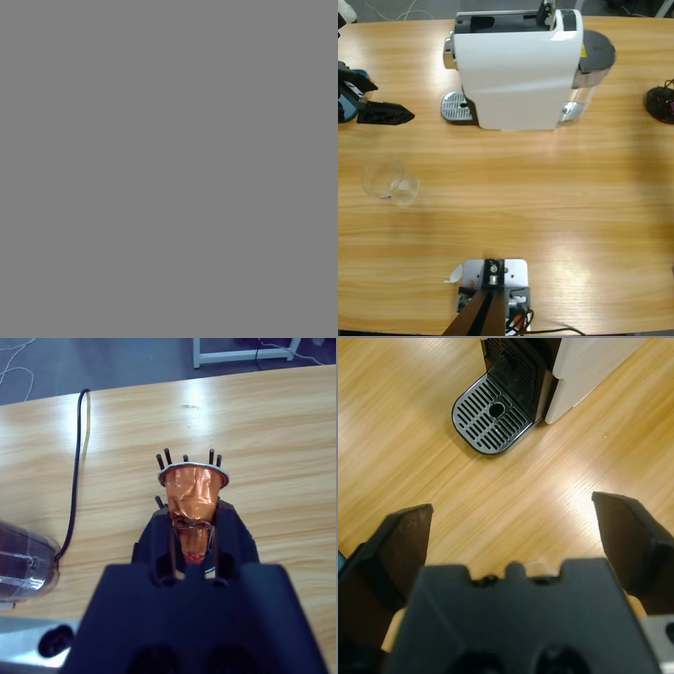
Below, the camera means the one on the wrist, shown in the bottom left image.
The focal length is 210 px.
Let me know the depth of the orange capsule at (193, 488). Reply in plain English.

10.6cm from the camera.

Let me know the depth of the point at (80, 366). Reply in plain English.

170.6cm from the camera.

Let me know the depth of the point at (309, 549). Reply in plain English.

30.1cm from the camera.

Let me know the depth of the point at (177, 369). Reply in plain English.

158.7cm from the camera.

